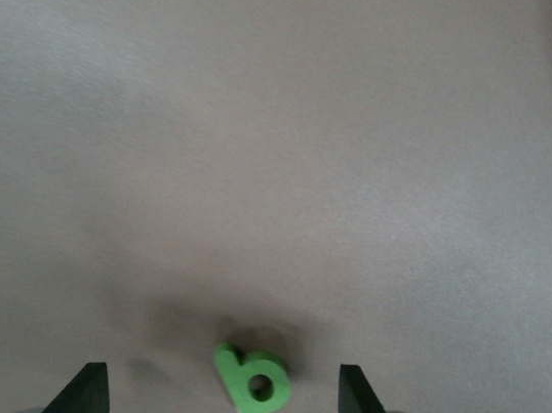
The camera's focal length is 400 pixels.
(1) How distant is the small green a-like letter from the gripper fingertips, in meters? Answer in JSON.
Solution: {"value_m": 0.014}
